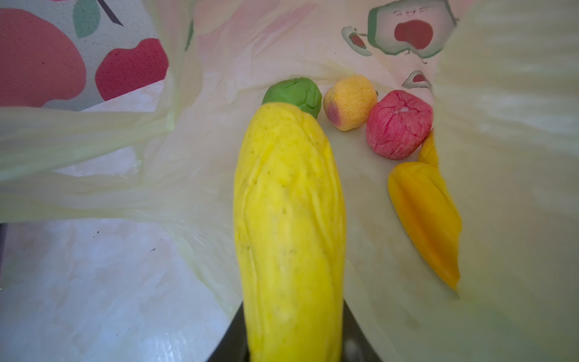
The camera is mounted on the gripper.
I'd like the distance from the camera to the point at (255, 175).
70 millimeters

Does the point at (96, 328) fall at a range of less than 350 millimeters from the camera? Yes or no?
yes

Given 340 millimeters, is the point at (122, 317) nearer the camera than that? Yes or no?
yes

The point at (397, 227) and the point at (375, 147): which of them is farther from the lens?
the point at (375, 147)

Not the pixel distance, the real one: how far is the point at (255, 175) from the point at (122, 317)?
207 millimeters

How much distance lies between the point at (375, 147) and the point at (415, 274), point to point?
133 millimeters

